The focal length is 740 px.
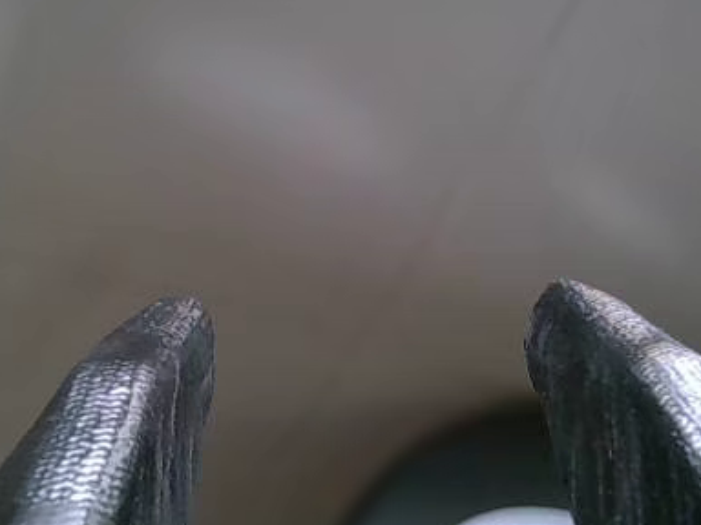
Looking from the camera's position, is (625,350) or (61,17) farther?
(61,17)

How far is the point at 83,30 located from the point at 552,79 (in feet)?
0.713

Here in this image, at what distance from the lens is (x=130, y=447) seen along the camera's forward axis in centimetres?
6.5

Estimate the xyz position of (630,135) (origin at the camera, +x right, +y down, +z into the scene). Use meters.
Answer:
(0.148, -0.067, 0.402)

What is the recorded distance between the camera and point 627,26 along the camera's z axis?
0.362 meters

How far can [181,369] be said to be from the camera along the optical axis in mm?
80

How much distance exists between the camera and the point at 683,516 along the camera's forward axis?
6.6 centimetres

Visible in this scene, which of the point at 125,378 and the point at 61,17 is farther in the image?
the point at 61,17

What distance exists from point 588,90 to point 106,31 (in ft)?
0.762

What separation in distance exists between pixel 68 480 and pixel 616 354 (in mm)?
56

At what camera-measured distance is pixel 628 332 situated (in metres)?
0.082

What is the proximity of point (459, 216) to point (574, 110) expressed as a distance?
0.077m

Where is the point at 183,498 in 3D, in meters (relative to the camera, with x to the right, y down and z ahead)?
(-0.018, 0.026, 0.080)

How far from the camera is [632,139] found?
0.403 m

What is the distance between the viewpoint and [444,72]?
341 millimetres

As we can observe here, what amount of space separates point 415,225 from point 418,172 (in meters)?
0.031

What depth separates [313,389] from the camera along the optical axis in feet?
1.399

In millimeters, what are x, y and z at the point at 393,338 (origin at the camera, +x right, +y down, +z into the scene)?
(24, 43, 426)

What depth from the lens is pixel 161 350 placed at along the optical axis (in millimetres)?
77

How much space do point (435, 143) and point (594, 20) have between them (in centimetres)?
9.2
